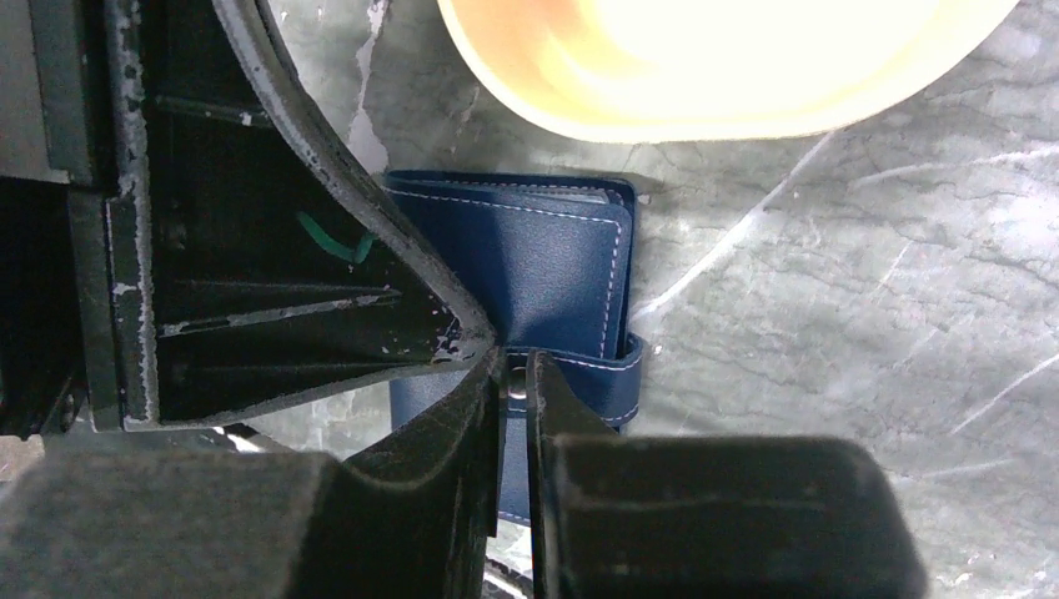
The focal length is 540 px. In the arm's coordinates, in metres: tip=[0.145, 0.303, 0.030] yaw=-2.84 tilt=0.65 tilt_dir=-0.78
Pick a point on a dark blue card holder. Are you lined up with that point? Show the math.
Dark blue card holder: at (536, 267)
Going straight down, the gripper lands at: (526, 356)
Offset right in the picture ≈ 0.003 m
Offset up in the picture ≈ 0.025 m
Picture right, in the arm's axes = (cos(yaw), sin(yaw)) = (cos(-2.84), sin(-2.84)) = (-0.955, -0.297)
Picture up, in the arm's axes = (-sin(yaw), cos(yaw)) = (0.297, -0.955)
Move = offset right × picture right + offset up × picture up = 0.003 × (-0.955, -0.297) + 0.025 × (0.297, -0.955) = (0.005, -0.025) m
New position = tip + move = (0.145, 0.303) + (0.005, -0.025) = (0.150, 0.278) m
Length of the move = √(0.005² + (-0.025)²) = 0.025 m
Lined up (within 0.02 m)? 0.025 ≥ 0.02, so no
